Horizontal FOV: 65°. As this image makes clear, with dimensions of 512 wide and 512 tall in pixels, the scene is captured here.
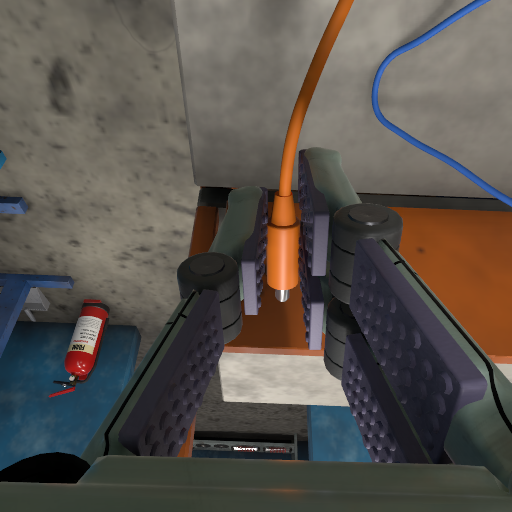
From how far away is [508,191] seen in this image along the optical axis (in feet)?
1.117

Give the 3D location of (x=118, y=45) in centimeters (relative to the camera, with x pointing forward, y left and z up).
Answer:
(110.5, 37.9, 58.0)

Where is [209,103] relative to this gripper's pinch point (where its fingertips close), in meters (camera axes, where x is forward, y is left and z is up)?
(0.153, 0.042, 0.100)

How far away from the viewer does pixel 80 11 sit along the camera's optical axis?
103.9 centimetres

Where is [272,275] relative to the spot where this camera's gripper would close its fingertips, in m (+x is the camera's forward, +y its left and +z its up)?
(0.018, 0.003, -0.015)

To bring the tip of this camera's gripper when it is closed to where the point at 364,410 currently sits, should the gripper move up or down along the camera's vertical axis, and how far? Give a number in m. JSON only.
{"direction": "down", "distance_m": 0.041}

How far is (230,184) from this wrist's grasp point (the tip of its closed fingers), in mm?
223

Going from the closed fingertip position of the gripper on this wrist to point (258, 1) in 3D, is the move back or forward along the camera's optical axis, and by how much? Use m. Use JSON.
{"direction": "forward", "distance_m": 0.100}

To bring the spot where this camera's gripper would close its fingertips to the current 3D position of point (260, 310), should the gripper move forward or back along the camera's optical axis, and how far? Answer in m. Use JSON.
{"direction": "forward", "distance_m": 0.162}

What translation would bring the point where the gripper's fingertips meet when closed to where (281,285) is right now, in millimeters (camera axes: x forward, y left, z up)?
(18, -1, -18)

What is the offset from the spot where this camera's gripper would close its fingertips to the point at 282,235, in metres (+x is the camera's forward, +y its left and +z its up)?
(0.007, 0.000, -0.001)

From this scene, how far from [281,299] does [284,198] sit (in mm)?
43

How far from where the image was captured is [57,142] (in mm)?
1375

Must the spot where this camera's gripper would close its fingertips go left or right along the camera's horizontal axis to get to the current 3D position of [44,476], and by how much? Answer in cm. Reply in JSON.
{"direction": "left", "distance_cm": 3.6}

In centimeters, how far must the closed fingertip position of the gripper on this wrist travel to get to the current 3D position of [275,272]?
2.1

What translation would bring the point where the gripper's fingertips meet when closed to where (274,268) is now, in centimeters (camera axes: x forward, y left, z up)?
(1.5, 0.2, -1.2)

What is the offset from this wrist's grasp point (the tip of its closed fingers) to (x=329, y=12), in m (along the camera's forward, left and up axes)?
(0.104, -0.034, 0.134)

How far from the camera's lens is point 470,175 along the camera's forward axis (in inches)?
9.60
